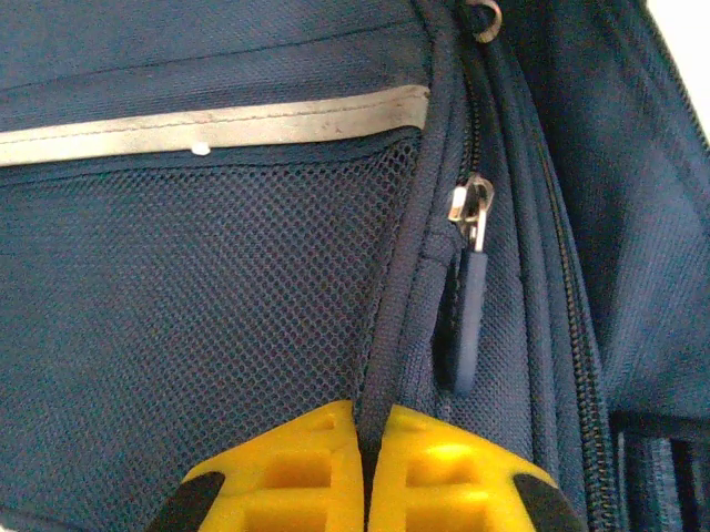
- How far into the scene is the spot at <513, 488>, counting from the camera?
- 61 millimeters.
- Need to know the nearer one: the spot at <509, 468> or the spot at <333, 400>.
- The spot at <509, 468>.
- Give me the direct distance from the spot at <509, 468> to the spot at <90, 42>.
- 160 millimeters.
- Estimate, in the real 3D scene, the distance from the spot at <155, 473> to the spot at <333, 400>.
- 51 millimeters.
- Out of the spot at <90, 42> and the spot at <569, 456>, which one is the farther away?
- The spot at <90, 42>.
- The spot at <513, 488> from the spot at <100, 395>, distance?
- 105 millimeters.
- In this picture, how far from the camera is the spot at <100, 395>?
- 116 millimeters.
